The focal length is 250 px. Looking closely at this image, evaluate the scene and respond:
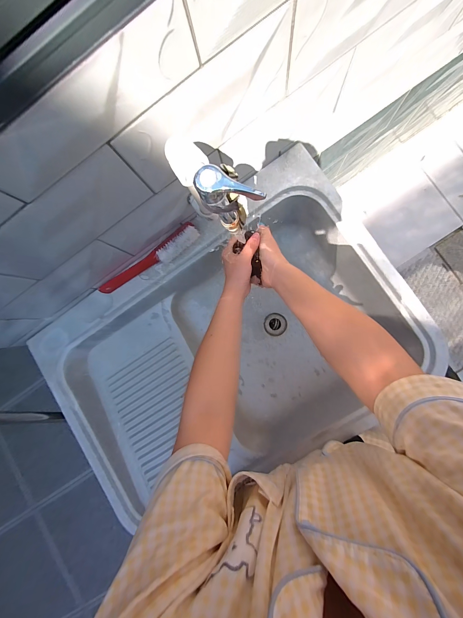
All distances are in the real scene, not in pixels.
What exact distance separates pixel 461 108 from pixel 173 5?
138.9 centimetres

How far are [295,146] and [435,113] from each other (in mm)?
890

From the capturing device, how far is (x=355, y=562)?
0.572 feet

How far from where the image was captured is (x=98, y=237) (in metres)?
0.46

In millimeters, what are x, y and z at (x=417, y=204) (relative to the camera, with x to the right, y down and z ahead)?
(784, -443, 1054)

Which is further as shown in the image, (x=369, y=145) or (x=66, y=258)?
(x=369, y=145)

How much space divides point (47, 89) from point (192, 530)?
41.9 cm

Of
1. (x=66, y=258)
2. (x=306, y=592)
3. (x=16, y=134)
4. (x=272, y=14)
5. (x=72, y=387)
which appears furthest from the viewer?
(x=72, y=387)

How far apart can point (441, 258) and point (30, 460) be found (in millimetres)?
2513

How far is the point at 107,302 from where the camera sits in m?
0.62

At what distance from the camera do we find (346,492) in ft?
0.78

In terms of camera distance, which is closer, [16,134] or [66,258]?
[16,134]

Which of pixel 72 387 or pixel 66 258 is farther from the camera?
pixel 72 387

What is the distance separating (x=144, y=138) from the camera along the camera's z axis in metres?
0.33

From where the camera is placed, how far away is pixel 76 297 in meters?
0.61

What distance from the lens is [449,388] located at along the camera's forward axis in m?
0.24

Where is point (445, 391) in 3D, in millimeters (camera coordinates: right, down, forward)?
(205, 79, 240)

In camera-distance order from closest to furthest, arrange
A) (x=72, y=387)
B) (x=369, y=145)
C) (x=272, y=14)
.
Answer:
(x=272, y=14) < (x=72, y=387) < (x=369, y=145)

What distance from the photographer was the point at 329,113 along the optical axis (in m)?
0.53

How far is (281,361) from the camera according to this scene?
0.75 m

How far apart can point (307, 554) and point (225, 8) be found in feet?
1.63

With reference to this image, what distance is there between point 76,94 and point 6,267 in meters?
0.29

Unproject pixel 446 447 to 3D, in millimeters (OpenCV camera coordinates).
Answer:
(173, 111, 200)
